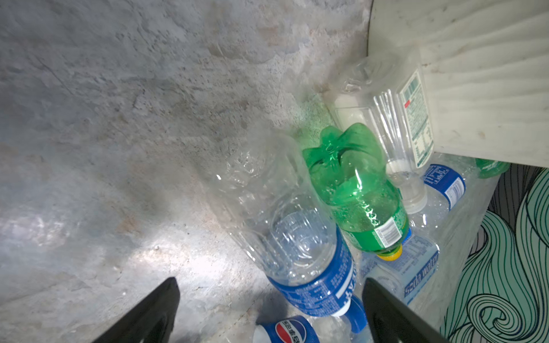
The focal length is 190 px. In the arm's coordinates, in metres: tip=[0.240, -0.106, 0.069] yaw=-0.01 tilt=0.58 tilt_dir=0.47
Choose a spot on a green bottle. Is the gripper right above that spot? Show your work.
Green bottle: at (346, 163)
Going straight down, the gripper lands at: (225, 231)
Offset right in the image ≈ 0.071 m
Offset up in the image ≈ 0.050 m
Image right, in the arm's axes = (cos(yaw), sin(yaw)) = (cos(-0.01), sin(-0.01)) = (1.000, -0.010)
Image up, in the arm's axes = (-sin(yaw), cos(yaw)) = (0.010, 1.000)
Move = offset right × image right + offset up × image up = 0.071 × (1.000, -0.010) + 0.050 × (0.010, 1.000) = (0.071, 0.049) m
New position = tip + move = (0.240, -0.106) + (0.071, 0.049) = (0.311, -0.057) m
Length of the move = √(0.071² + 0.049²) = 0.086 m
Lined up (within 0.02 m)? 0.086 ≥ 0.02, so no
